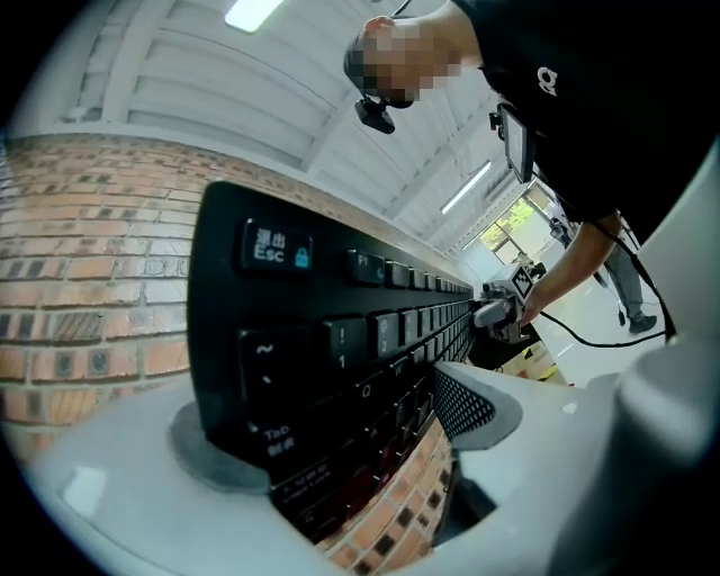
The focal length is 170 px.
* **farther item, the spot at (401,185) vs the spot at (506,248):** spot at (506,248)
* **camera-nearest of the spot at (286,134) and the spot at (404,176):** spot at (286,134)
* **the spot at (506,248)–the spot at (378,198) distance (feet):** 18.1
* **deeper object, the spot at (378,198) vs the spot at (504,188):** spot at (504,188)
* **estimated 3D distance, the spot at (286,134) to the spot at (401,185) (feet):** 5.7
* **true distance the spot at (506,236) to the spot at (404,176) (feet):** 17.5
